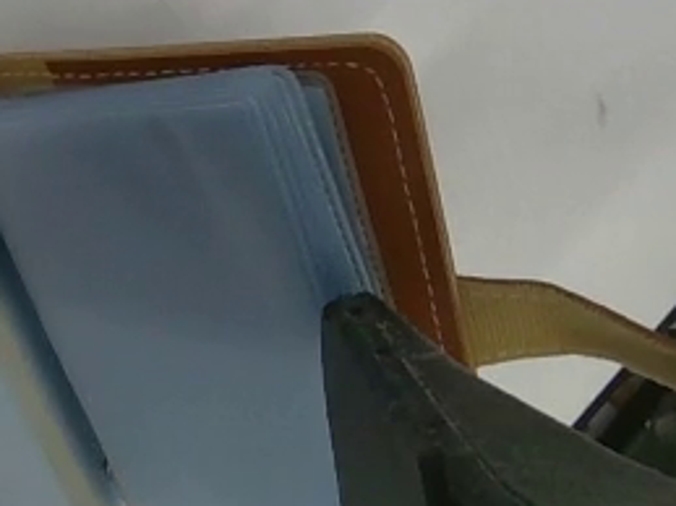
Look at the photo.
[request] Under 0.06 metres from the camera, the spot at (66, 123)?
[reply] no
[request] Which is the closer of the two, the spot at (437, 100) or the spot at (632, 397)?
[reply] The closer one is the spot at (437, 100).
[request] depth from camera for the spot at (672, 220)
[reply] Maybe 0.330 metres.
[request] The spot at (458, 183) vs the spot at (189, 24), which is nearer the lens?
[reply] The spot at (189, 24) is nearer.
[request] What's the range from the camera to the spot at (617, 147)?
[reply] Its depth is about 0.299 metres.
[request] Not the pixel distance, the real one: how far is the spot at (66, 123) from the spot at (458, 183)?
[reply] 0.130 metres
